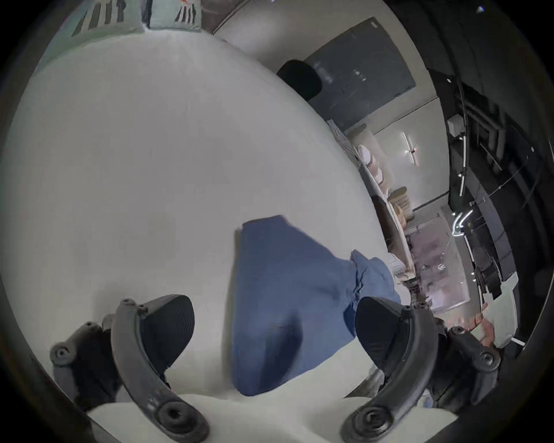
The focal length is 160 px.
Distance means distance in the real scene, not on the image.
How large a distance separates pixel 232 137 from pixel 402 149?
13.062 feet

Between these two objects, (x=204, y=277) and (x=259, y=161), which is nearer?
(x=204, y=277)

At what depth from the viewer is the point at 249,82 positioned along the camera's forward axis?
1.254 ft

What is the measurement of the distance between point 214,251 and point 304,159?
312 millimetres

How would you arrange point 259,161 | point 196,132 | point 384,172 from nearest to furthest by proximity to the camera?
1. point 196,132
2. point 259,161
3. point 384,172

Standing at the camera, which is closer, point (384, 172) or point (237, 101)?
point (237, 101)

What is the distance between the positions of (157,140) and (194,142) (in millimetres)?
44

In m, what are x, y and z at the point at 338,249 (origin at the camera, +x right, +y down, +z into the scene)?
(0.116, 0.053, 0.295)

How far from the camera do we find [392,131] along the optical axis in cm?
238.7

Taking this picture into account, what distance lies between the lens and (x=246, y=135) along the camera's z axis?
237mm

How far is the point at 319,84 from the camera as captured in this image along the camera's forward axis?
133.4cm

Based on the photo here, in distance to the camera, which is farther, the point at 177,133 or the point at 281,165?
the point at 281,165

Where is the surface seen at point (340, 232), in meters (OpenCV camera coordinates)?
(0.136, 0.023, 0.335)

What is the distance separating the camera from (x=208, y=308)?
0.106 m

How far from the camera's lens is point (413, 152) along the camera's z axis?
2662mm

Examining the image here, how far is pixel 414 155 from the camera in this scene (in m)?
2.707

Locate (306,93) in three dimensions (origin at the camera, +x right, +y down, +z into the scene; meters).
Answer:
(0.307, -1.339, 1.366)

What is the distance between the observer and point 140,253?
8.8cm

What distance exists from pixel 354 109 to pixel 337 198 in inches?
112.79

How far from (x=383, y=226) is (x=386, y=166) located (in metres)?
2.172

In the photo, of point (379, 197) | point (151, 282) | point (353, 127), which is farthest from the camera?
point (353, 127)

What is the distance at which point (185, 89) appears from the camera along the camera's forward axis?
18.1cm

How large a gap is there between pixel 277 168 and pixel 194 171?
0.143 metres
